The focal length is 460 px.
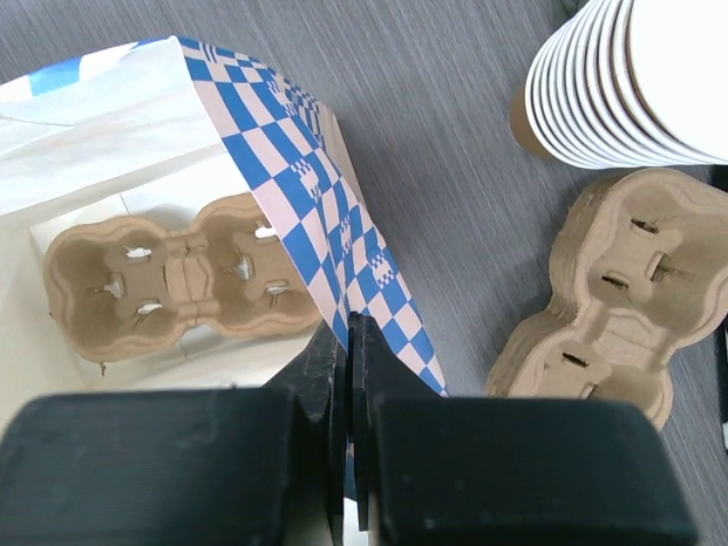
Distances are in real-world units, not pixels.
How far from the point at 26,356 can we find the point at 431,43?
403 mm

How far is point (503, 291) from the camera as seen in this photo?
1.249 feet

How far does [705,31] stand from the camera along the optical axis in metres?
0.142

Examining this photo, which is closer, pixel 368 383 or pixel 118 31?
pixel 368 383

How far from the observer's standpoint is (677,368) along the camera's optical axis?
38.8cm

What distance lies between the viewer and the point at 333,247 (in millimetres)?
144

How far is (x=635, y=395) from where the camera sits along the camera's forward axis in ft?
1.038

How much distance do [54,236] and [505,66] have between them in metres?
0.394

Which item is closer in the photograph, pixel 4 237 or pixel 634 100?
pixel 634 100

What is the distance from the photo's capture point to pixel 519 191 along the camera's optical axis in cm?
36.7

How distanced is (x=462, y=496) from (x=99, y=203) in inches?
16.61

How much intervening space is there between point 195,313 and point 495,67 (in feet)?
0.970

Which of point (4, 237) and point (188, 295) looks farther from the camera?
point (4, 237)

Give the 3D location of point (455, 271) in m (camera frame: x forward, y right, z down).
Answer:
(0.379, 0.075, -0.001)

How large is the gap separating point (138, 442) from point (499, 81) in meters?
0.378

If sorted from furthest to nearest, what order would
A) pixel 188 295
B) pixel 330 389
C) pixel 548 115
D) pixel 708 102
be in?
pixel 188 295 > pixel 548 115 > pixel 708 102 > pixel 330 389

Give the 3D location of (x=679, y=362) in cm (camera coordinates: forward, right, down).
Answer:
(38.7, 26.7, 7.6)

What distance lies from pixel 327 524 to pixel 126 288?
369mm

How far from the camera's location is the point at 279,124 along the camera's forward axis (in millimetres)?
138

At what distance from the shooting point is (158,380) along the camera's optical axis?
0.390 meters

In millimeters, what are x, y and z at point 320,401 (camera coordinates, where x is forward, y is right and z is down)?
(77, -7, 22)

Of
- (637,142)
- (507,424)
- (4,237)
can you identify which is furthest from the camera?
(4,237)

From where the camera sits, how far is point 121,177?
1.179 feet
